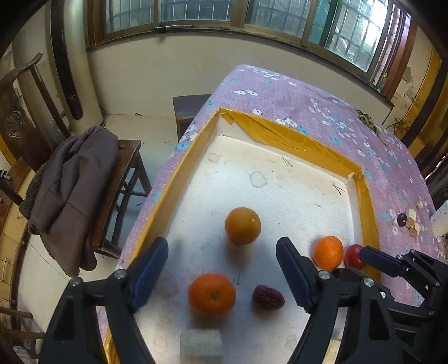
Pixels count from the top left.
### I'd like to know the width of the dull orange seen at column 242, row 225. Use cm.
2.9 cm

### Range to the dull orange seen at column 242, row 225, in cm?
13.0 cm

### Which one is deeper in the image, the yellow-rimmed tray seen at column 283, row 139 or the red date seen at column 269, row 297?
the yellow-rimmed tray

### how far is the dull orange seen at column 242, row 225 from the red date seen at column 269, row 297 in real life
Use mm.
64 mm

